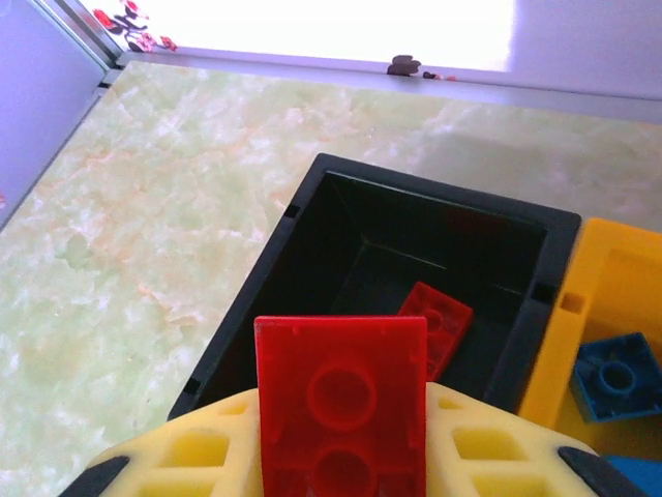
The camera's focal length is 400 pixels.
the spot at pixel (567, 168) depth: 24.0 centimeters
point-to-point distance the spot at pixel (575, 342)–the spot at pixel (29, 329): 38.5 centimeters
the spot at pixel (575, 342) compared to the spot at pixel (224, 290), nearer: the spot at pixel (575, 342)
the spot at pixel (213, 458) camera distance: 7.1 centimeters
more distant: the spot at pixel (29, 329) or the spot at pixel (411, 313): the spot at pixel (29, 329)
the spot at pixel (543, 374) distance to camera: 13.1 centimeters
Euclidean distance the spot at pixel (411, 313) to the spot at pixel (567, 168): 13.3 centimeters
